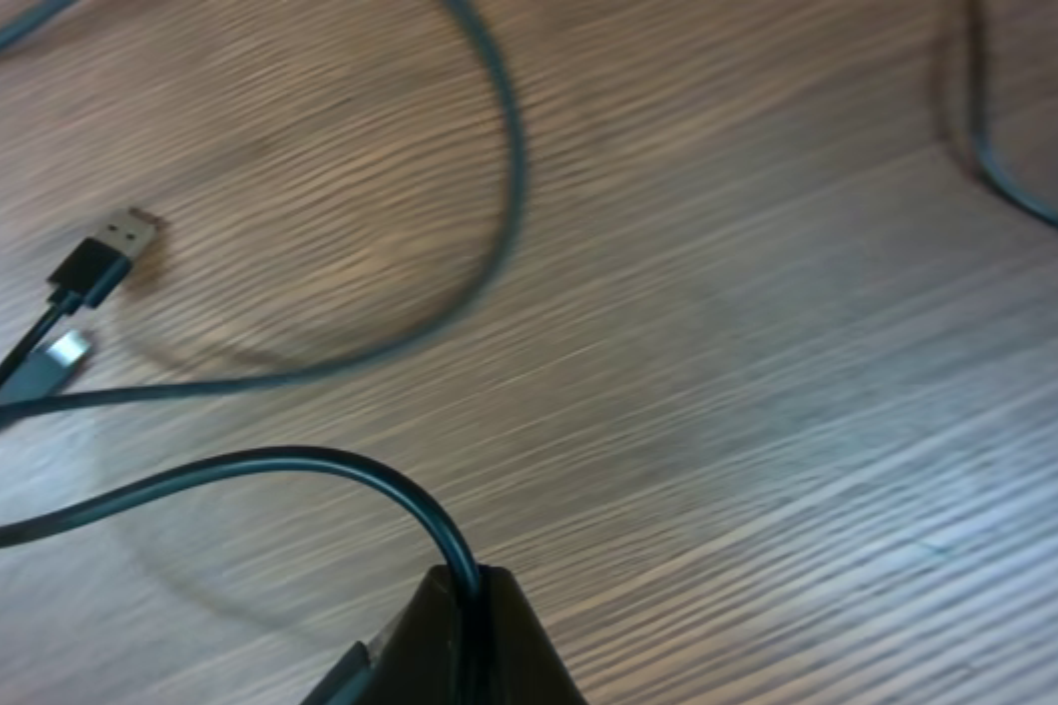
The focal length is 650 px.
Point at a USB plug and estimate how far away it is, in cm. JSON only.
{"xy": [93, 269], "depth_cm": 18.4}
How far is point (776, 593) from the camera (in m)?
0.22
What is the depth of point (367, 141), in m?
0.19
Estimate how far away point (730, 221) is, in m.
0.20
